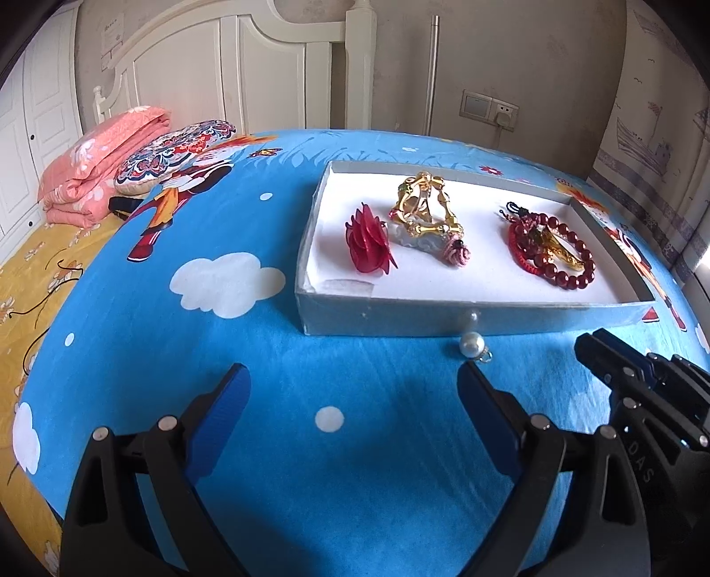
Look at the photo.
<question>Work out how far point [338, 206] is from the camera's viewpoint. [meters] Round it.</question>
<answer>approx. 0.22 m</answer>
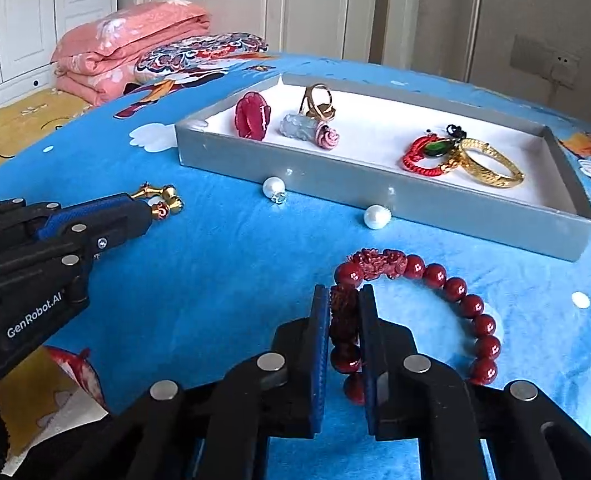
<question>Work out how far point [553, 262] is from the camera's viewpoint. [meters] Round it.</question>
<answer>approx. 0.17 m</answer>
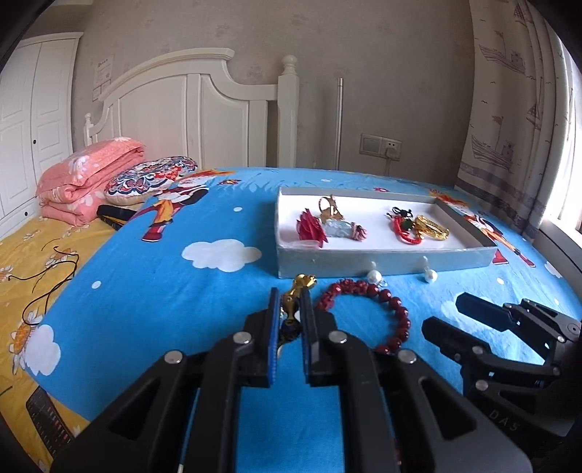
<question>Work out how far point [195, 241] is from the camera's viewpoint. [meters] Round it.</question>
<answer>approx. 0.26 m</answer>
